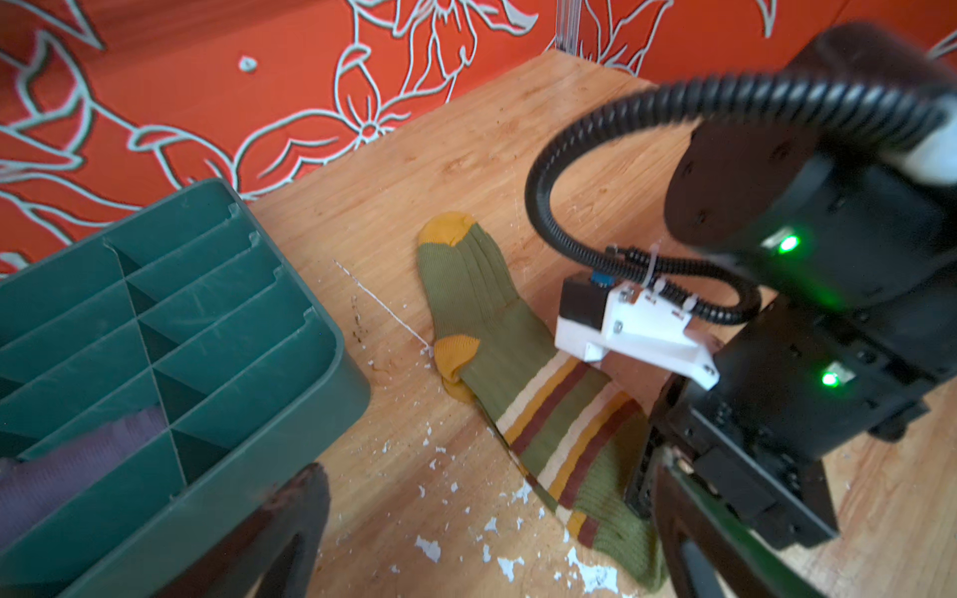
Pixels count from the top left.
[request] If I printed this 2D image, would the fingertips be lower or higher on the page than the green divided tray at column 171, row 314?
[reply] lower
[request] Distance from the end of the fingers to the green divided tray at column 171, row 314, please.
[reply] 340 mm
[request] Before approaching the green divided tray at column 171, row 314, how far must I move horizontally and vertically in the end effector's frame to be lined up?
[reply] left by 272 mm; down by 62 mm
